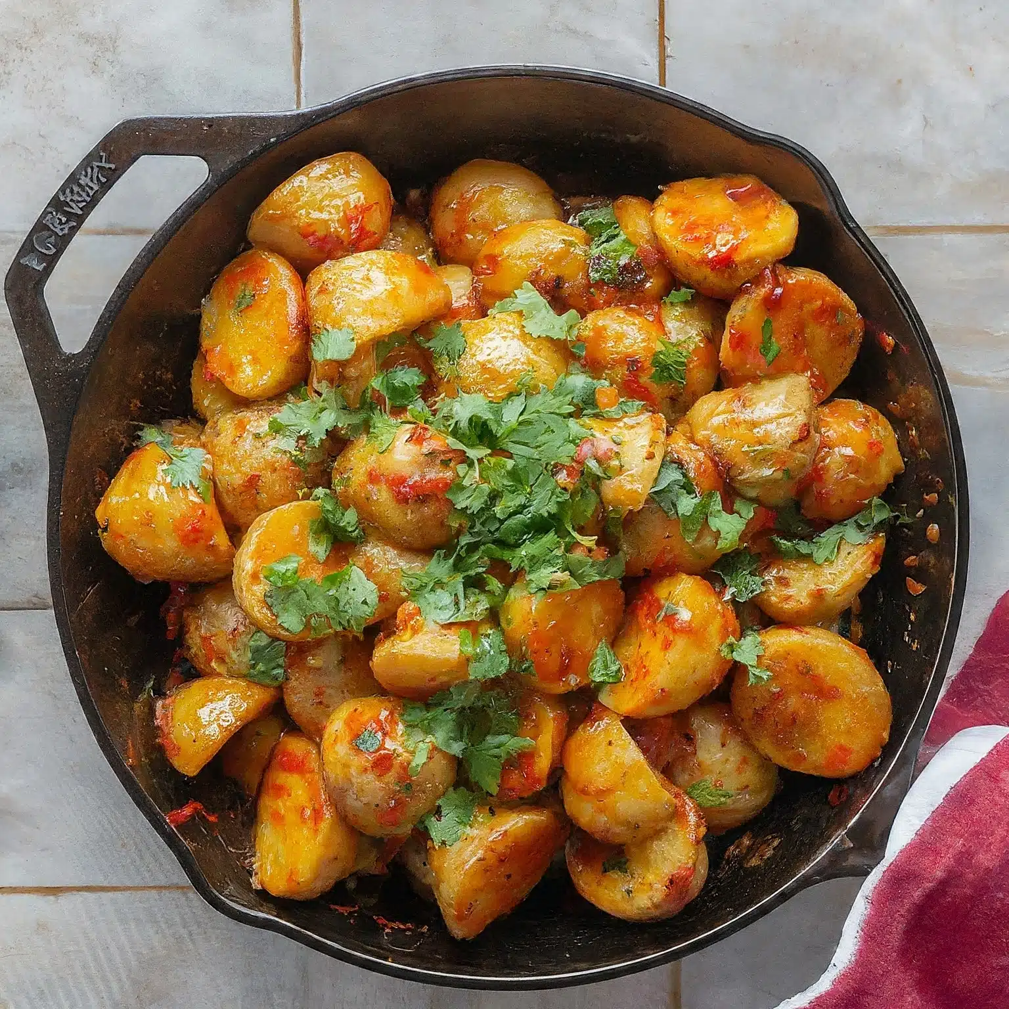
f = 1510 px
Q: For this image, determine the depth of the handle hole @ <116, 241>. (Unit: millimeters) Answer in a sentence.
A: From the viewpoint of this photo, the handle hole @ <116, 241> is 583 millimeters away.
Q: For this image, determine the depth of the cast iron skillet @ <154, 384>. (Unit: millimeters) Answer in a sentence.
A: From the viewpoint of this photo, the cast iron skillet @ <154, 384> is 518 millimeters away.
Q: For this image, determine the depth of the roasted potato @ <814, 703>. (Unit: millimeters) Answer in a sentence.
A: From the viewpoint of this photo, the roasted potato @ <814, 703> is 479 millimeters away.
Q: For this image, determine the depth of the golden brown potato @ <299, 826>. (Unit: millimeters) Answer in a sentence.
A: From the viewpoint of this photo, the golden brown potato @ <299, 826> is 481 millimeters away.
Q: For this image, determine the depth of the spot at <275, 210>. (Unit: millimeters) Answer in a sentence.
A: From the viewpoint of this photo, the spot at <275, 210> is 495 millimeters away.
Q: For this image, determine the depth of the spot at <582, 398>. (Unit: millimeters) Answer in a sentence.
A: From the viewpoint of this photo, the spot at <582, 398> is 473 millimeters away.
